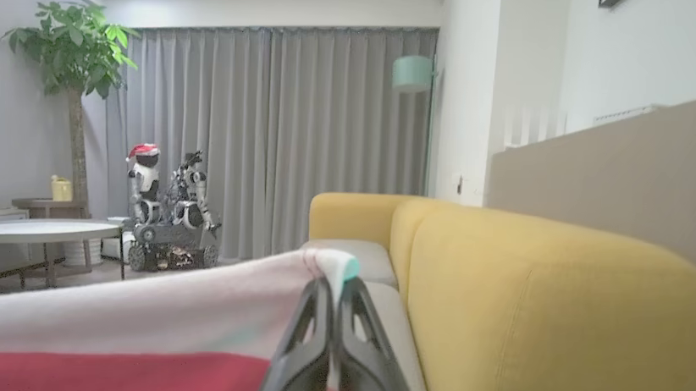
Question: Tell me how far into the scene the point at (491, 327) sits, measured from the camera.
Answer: about 0.56 metres

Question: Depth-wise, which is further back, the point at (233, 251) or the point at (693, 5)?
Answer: the point at (233, 251)

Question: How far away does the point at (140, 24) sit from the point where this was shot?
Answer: about 3.98 metres

